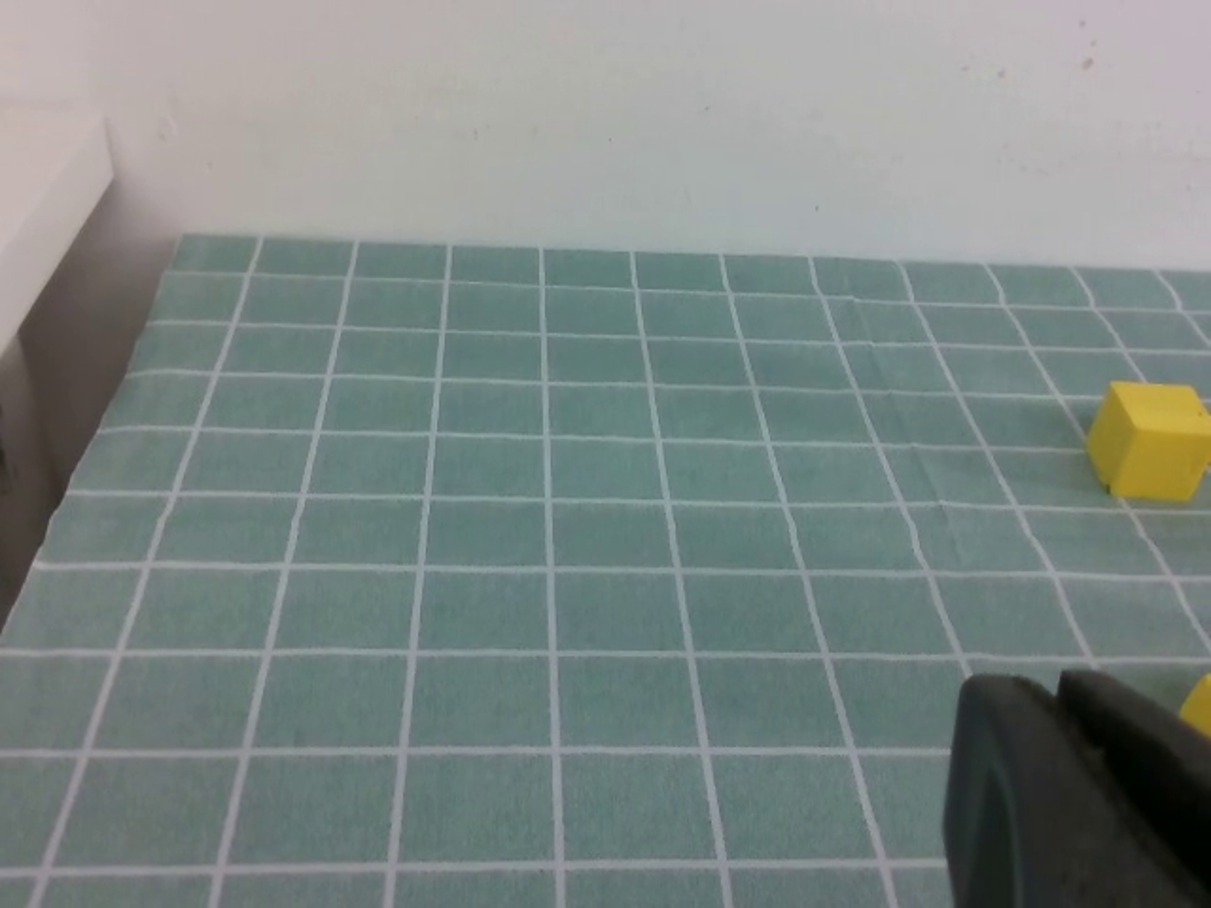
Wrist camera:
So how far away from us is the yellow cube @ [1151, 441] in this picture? The range from the camera to the yellow cube @ [1151, 441] is 19.4 inches.
